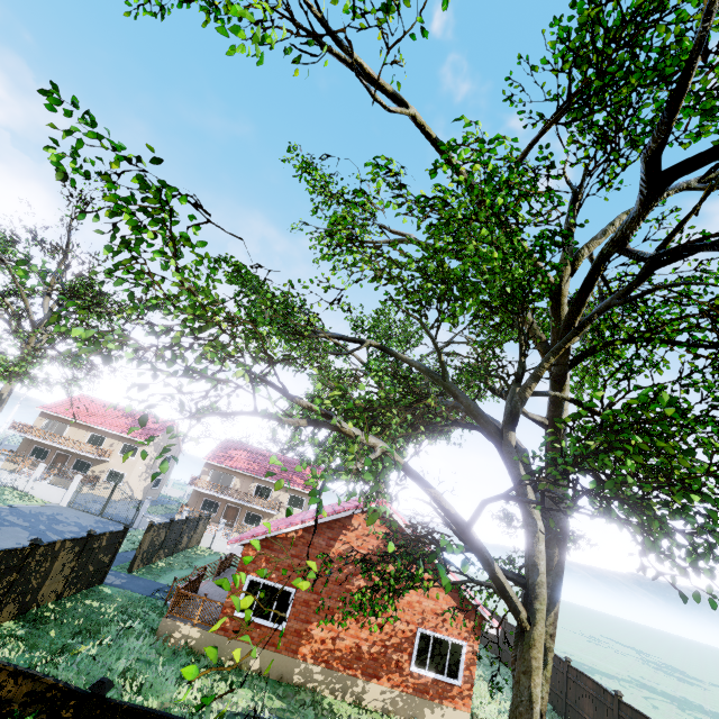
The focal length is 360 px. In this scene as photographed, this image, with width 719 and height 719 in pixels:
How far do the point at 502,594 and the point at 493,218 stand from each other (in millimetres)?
5972

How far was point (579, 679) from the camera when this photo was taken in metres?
17.2

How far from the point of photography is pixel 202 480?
135 ft

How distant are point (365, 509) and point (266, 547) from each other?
14.0 ft

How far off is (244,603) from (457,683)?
16087mm

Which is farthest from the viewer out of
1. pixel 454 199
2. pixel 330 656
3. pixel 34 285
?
pixel 330 656

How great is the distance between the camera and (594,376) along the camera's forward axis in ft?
48.8

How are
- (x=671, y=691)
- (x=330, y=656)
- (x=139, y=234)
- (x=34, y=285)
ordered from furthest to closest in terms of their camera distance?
(x=671, y=691), (x=330, y=656), (x=34, y=285), (x=139, y=234)

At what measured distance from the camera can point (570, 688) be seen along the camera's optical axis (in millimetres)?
17516

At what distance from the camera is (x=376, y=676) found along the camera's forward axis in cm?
1348

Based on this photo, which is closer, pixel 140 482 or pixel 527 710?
pixel 527 710

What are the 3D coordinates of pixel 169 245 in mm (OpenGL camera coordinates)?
(-2061, 1234, -3891)

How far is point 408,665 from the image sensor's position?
13695 mm

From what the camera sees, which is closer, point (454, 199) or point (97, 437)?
point (454, 199)

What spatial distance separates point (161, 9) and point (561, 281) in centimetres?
1562

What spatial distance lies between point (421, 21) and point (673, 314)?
25.5 feet

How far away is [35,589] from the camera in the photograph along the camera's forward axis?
497 inches

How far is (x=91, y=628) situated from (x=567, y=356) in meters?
18.0

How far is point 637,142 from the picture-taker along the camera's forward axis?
1148cm

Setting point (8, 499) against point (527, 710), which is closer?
point (527, 710)

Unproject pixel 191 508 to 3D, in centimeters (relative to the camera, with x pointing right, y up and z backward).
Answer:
(-1788, -1585, -3828)

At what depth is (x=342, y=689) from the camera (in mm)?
13250

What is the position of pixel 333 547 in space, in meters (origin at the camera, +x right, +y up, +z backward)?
(-1.09, -7.77, -14.85)
